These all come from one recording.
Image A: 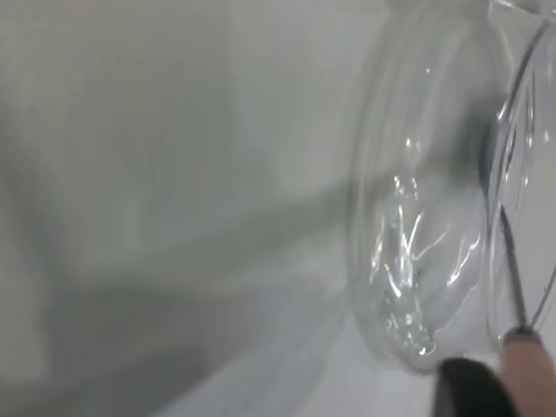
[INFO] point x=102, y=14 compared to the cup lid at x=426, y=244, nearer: Point x=102, y=14.
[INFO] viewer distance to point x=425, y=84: 7 in.
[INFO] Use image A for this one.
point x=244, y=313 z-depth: 5 in.
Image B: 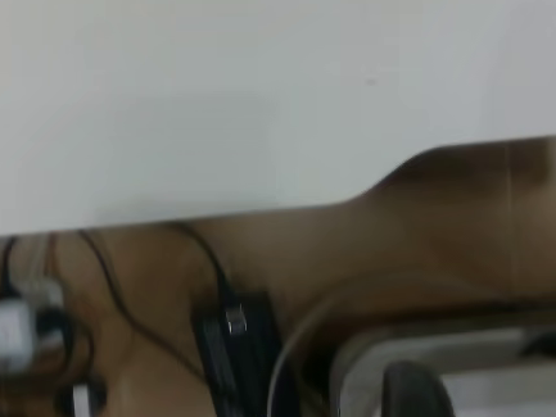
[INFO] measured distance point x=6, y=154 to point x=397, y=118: 8 in.
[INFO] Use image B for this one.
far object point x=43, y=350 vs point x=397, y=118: Point x=43, y=350.
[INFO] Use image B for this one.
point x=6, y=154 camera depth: 16 in.
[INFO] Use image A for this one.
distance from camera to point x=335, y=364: 7 in.
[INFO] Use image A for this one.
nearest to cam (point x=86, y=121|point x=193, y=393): Point x=86, y=121.
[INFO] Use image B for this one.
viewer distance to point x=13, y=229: 16 in.
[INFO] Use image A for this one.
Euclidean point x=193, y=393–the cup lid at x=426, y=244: 3 in.
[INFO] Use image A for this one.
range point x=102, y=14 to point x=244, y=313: 2 in.
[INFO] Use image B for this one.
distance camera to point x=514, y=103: 17 in.
